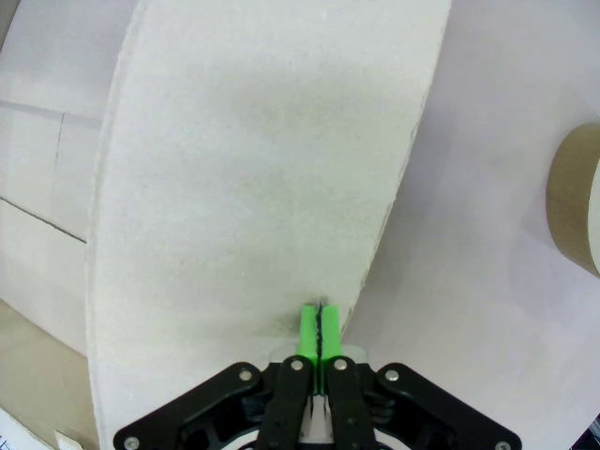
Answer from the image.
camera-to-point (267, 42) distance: 100mm.
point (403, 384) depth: 92mm.
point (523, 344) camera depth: 215mm.
